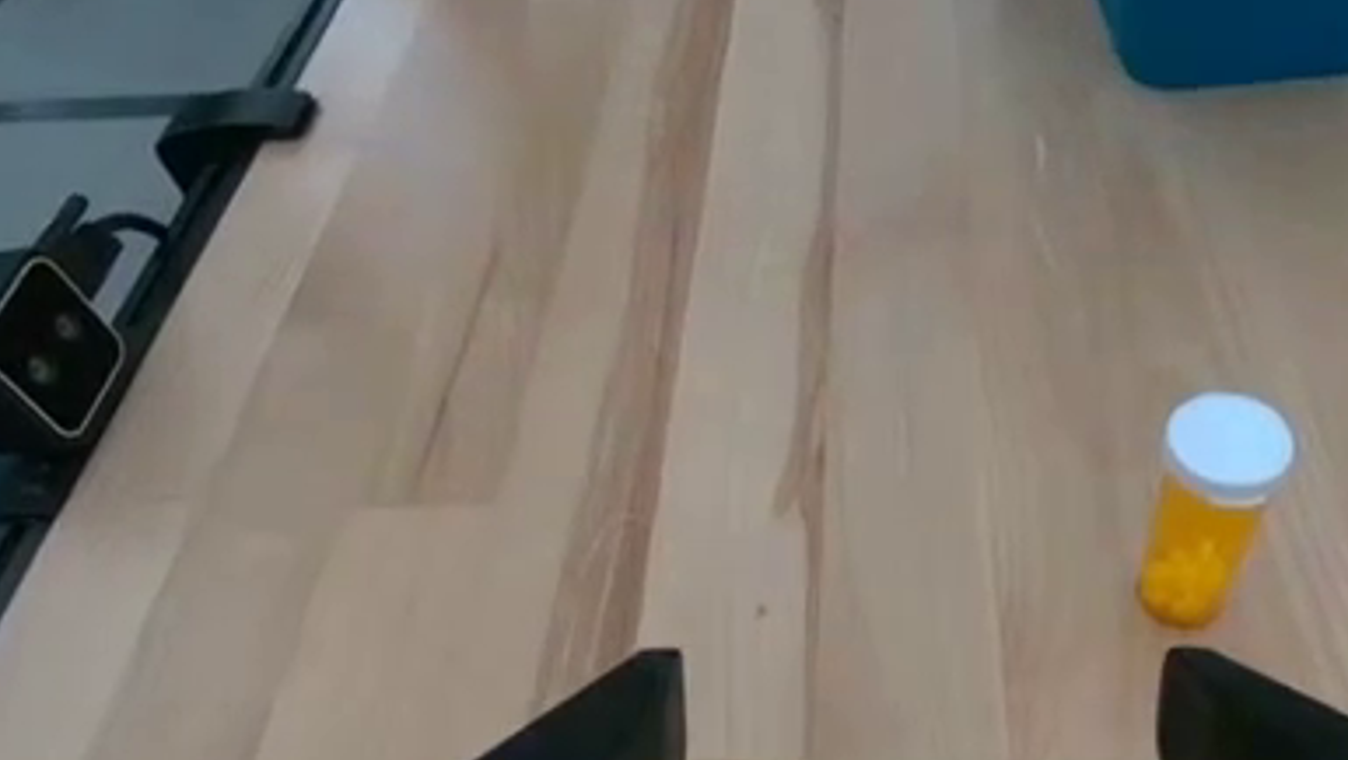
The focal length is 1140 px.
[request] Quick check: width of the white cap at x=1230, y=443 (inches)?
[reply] About 1.1 in
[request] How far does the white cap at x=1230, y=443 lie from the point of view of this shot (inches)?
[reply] About 9.5 in
